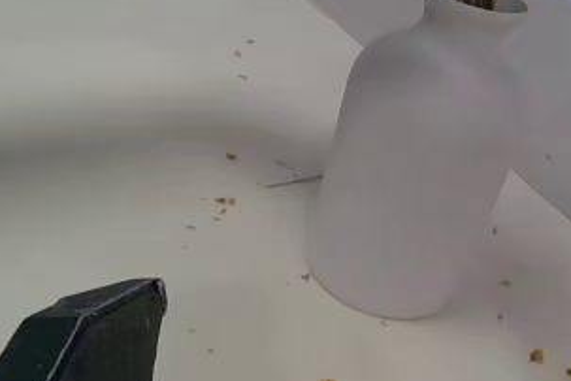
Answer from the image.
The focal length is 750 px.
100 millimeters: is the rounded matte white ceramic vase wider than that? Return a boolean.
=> False
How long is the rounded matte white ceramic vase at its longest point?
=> 137 millimeters.
